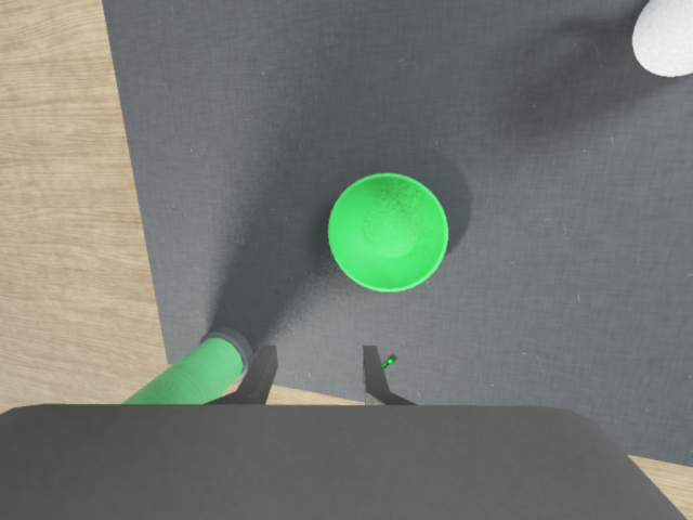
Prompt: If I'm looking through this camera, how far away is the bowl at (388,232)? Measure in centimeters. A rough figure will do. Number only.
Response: 37

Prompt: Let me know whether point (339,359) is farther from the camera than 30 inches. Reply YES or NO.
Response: NO

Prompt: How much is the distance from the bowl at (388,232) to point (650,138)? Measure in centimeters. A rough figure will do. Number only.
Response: 26

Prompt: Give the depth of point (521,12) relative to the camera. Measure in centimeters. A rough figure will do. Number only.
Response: 29

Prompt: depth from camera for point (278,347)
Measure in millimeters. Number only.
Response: 467

